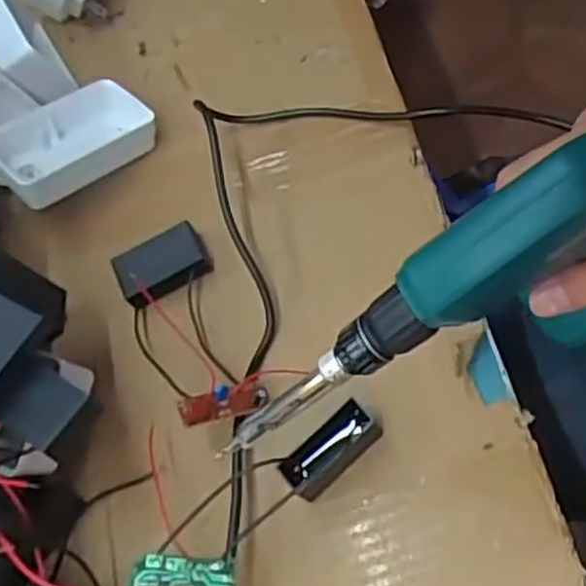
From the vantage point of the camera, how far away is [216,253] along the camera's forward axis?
45.5 cm

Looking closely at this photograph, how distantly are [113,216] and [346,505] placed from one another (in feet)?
0.723

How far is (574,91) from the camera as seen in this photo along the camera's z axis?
40.82 inches

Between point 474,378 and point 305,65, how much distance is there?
23.5 centimetres

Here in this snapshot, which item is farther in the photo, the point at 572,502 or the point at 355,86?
the point at 572,502

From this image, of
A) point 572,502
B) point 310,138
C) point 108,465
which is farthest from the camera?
point 572,502

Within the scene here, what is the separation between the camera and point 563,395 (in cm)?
49.4

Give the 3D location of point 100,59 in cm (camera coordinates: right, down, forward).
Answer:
(-13.2, -16.4, 53.2)

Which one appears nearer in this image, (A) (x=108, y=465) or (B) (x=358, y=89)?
(A) (x=108, y=465)

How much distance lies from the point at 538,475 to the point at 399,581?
7.9cm

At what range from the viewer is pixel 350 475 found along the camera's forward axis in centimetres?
37.8

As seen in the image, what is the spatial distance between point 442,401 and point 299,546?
94 mm

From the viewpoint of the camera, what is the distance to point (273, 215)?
1.461ft

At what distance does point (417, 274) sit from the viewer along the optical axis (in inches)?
9.87

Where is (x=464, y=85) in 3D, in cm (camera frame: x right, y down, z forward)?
(27.3, -33.0, 114.0)

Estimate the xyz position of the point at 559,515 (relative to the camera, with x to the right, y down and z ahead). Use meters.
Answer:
(0.122, 0.100, 0.344)

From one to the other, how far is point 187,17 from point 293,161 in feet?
0.500

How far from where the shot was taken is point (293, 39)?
0.495 m

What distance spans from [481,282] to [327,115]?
0.249 meters

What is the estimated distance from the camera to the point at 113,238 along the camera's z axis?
46.6 centimetres

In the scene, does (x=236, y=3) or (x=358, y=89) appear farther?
(x=236, y=3)

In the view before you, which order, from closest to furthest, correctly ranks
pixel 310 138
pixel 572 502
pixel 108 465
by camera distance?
pixel 108 465, pixel 310 138, pixel 572 502

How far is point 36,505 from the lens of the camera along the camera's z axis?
0.408 meters
